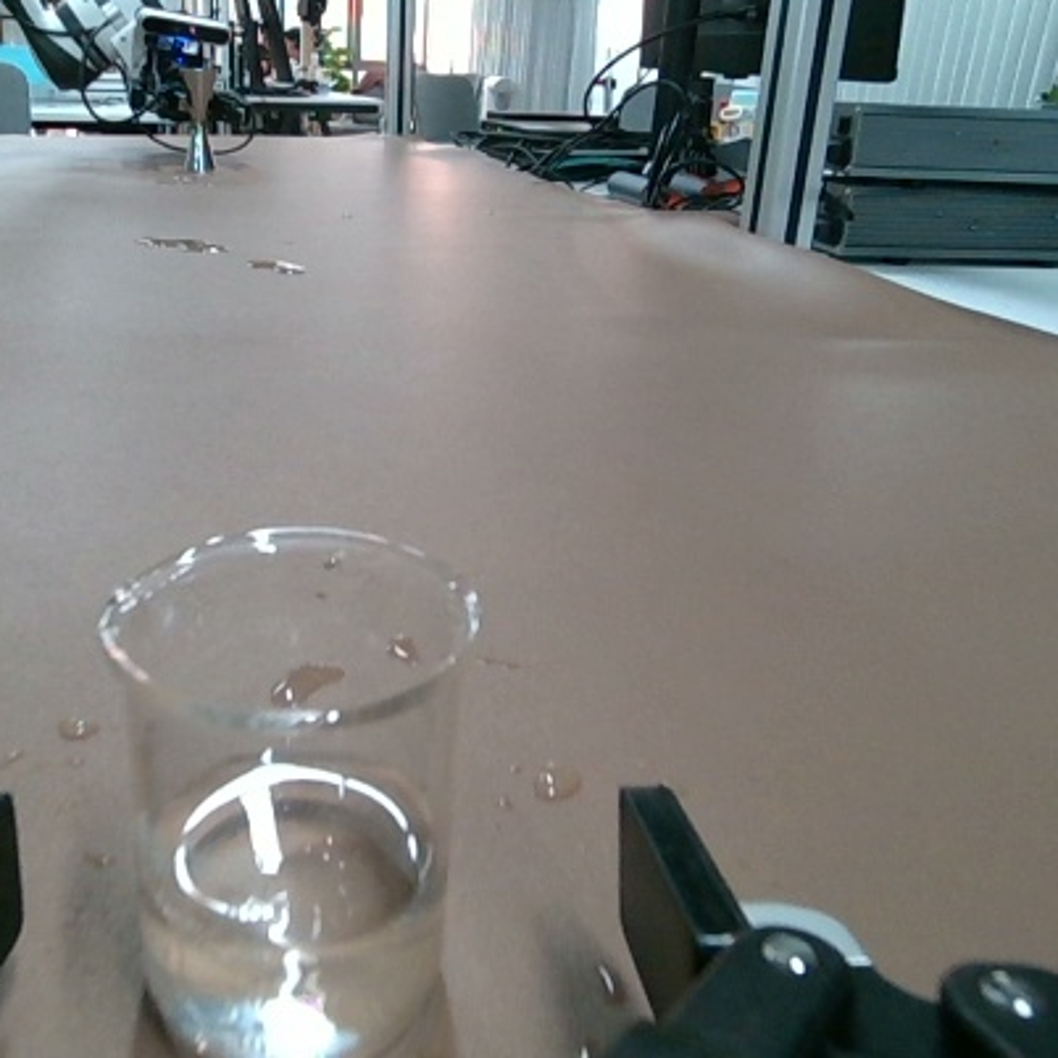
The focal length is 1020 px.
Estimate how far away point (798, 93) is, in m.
0.712
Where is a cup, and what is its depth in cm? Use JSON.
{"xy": [288, 661], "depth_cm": 23.6}
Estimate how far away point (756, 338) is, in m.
0.530
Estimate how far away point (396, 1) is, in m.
1.735
